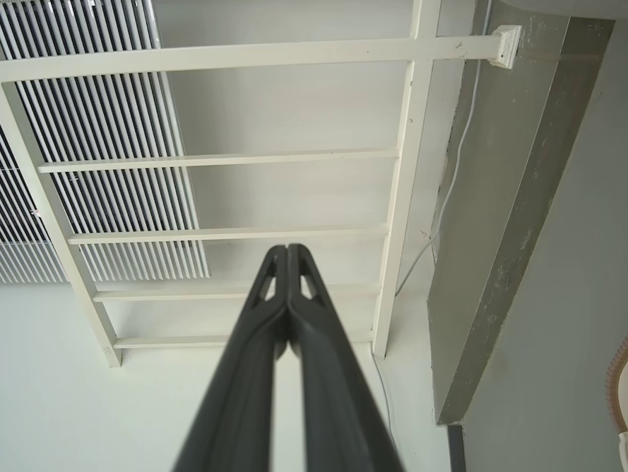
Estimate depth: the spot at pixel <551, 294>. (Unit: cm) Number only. 70.0
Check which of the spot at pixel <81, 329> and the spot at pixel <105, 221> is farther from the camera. spot at pixel <81, 329>
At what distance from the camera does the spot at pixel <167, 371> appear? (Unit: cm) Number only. 107.5
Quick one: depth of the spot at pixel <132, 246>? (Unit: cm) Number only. 96.5
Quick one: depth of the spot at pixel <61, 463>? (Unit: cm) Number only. 97.1
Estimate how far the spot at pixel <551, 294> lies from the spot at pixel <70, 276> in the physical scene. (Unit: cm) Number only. 114.1
